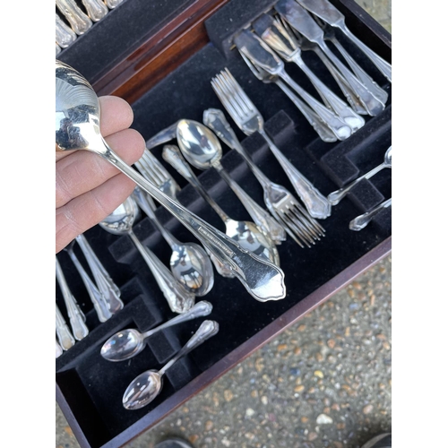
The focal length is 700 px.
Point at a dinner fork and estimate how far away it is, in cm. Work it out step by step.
Pixel: (256, 124)
Edges: (217, 74), (326, 216)
Size in the image = √((326 - 217)² + (216 - 74)²) = 179 px
Physical size ≈ 18.5 cm
Depth = focal length × physical size / size in the image = 700 × 18.5 / 179 = 72.3 cm
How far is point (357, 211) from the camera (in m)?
0.70
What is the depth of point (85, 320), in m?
0.71
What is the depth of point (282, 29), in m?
0.72
